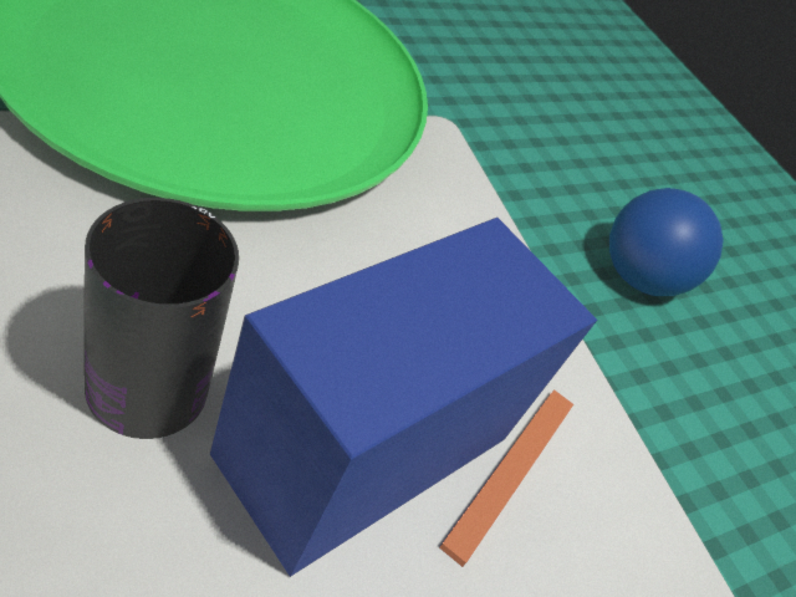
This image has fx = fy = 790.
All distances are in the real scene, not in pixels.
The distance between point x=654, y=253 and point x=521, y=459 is 0.16 m.
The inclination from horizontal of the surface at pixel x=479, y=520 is 0 deg.
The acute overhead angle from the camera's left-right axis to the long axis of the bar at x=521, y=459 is 55 deg.
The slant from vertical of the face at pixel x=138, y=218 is 0 deg.
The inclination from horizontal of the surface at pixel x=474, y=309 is 0 deg.
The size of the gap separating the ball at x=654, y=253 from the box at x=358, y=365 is 0.14 m.
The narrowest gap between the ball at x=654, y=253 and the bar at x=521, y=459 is 0.10 m.
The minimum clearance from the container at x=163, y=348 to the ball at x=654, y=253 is 0.26 m.
